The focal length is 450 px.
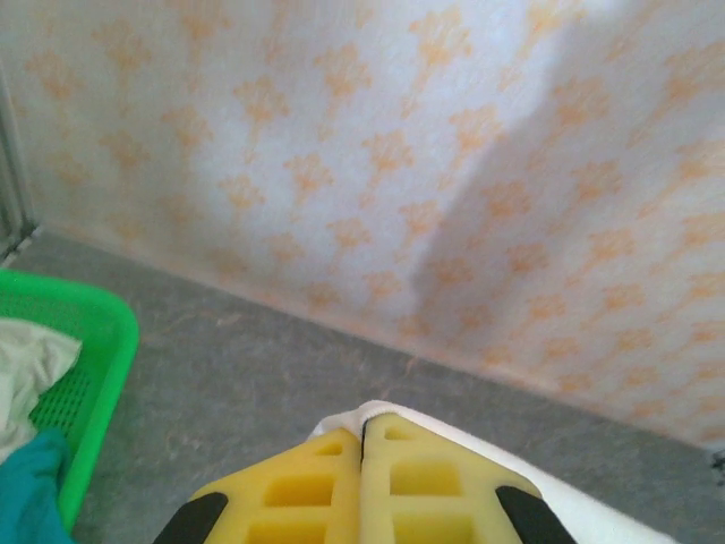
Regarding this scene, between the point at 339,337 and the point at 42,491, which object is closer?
the point at 42,491

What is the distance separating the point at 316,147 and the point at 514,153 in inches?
8.24

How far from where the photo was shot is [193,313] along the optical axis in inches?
23.49

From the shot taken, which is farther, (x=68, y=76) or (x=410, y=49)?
(x=68, y=76)

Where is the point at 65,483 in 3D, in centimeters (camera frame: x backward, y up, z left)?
(-35.2, -16.8, 23.3)

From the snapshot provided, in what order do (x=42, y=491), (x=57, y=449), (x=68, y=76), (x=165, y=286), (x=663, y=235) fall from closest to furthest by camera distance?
1. (x=42, y=491)
2. (x=57, y=449)
3. (x=68, y=76)
4. (x=663, y=235)
5. (x=165, y=286)

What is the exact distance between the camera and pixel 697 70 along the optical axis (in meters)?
0.38

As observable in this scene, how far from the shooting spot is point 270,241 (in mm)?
590

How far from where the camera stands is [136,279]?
1.970ft

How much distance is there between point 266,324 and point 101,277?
22.5 centimetres

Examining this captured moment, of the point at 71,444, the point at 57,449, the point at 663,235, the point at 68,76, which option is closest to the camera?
the point at 57,449

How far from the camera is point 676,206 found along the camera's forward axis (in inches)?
18.61

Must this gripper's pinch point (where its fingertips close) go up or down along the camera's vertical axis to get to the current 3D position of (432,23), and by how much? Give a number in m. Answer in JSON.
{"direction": "up", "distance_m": 0.253}

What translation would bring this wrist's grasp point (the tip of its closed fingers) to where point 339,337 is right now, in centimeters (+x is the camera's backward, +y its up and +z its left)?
(-56.0, -5.9, 2.7)

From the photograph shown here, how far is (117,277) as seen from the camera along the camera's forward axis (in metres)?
0.59

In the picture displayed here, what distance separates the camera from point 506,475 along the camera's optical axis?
0.218 feet

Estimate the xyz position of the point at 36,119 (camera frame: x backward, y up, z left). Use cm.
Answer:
(-51.0, 17.7, 37.0)

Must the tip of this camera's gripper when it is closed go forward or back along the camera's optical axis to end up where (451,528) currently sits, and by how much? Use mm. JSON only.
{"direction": "back", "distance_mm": 35}

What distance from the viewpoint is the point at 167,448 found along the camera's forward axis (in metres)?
0.48

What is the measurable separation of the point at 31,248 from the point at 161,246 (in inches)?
6.25

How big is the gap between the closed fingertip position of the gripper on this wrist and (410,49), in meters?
0.39

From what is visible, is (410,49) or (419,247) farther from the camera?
(419,247)

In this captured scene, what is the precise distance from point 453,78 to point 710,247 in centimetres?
35.7

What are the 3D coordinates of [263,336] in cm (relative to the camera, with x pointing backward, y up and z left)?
(-61.1, -8.6, 12.8)

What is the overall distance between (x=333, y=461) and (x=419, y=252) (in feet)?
1.66

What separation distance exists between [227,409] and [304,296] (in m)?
0.20

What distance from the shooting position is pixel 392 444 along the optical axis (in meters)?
0.08
